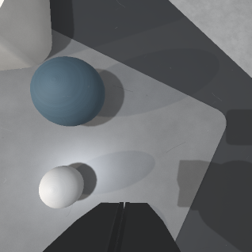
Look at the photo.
- the ball seen at (61,187) vs the surface at (194,72) closest: the ball seen at (61,187)
- the surface at (4,51) vs the surface at (234,11) closest: the surface at (4,51)
- the surface at (87,2) vs the surface at (220,1) closest: the surface at (87,2)
- the surface at (231,123) distance from lens: 20.5 cm
- the surface at (204,58) camera depth: 22.0 cm
